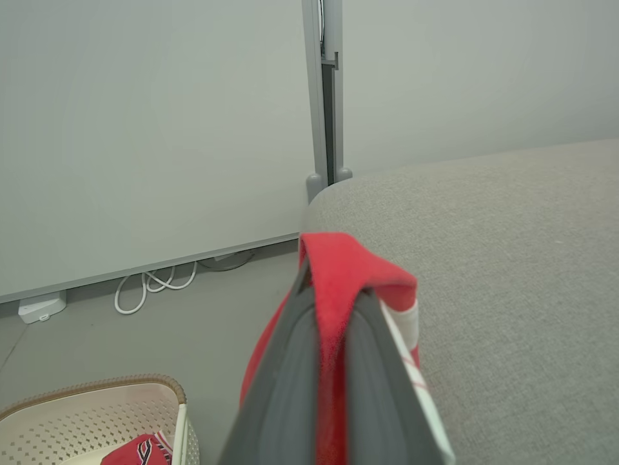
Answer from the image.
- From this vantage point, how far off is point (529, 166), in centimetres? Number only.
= 44.8
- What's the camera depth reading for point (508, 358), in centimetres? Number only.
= 21.5
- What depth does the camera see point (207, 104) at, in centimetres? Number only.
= 62.4
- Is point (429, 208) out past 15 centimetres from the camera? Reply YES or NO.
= YES
